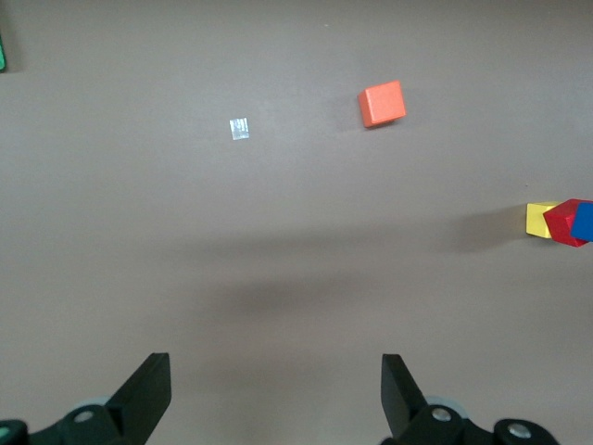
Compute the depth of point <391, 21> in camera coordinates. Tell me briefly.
Somewhere near 20.8 inches.
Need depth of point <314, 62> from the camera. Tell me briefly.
20.9 inches from the camera.
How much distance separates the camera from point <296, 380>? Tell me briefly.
Approximately 24.0 inches.
